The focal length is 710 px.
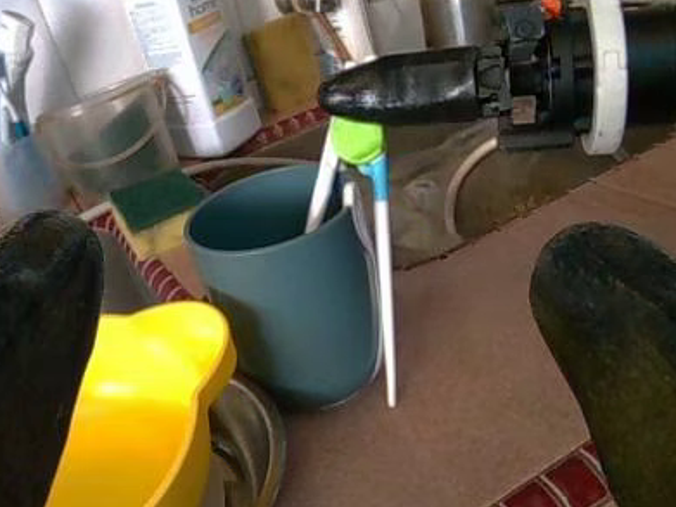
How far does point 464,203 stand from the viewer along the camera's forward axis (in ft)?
2.28

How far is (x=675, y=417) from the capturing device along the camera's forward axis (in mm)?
76

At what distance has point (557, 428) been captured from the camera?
0.30 m

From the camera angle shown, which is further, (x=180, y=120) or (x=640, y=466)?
(x=180, y=120)

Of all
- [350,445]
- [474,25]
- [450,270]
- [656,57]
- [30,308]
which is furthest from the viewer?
[474,25]

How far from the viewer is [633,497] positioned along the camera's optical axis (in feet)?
0.28

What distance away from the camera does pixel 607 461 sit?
0.293ft

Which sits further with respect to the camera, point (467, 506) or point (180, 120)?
point (180, 120)

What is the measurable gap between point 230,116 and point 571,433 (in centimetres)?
46.1

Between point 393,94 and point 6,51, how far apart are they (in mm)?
415

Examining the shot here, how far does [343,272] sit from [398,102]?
0.08 meters

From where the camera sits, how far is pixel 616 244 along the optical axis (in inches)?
3.77

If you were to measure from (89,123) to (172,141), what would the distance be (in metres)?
0.09

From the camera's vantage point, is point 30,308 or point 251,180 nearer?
point 30,308

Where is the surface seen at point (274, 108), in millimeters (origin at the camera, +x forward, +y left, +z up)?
(745, 70, 159)

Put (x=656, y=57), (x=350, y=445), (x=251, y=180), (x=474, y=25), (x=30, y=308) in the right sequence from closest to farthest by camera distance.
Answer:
(x=30, y=308)
(x=656, y=57)
(x=350, y=445)
(x=251, y=180)
(x=474, y=25)

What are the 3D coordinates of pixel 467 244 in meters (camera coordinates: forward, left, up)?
(0.431, -0.077, 0.006)

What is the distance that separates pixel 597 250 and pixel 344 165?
0.22 meters

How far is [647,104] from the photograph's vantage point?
27.8cm

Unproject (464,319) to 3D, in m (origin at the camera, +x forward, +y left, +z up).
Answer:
(0.369, -0.064, -0.033)

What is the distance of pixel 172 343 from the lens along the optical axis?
288 mm

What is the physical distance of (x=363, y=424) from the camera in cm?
32.0

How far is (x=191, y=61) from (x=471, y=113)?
0.40 meters
